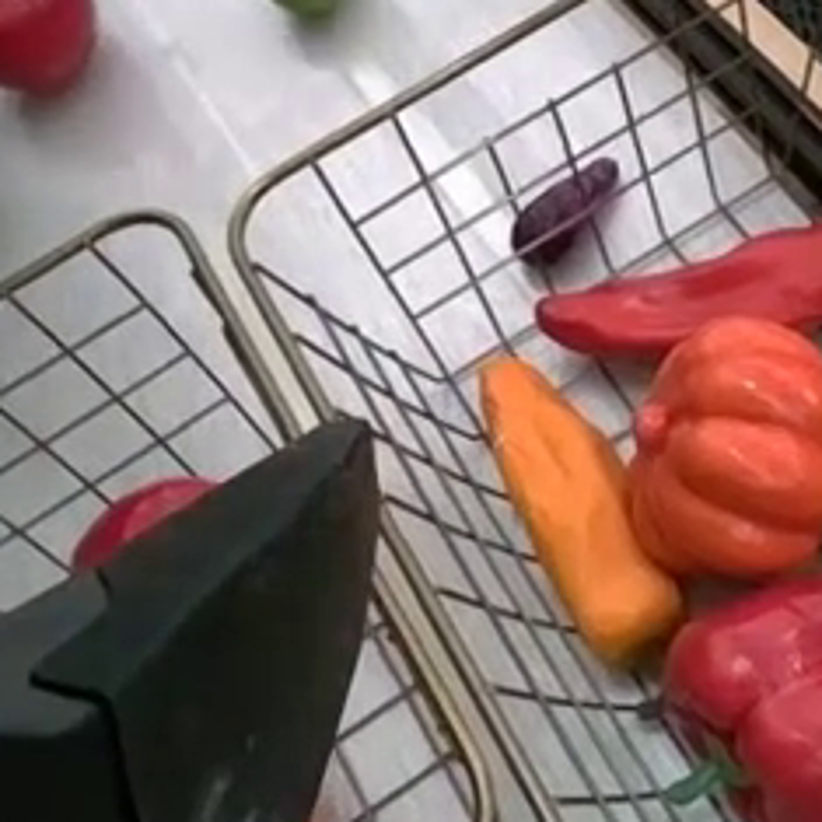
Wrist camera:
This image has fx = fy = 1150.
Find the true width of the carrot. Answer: 1.4 inches
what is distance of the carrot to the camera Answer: 15.5 inches
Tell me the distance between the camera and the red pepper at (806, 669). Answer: 12.4 inches
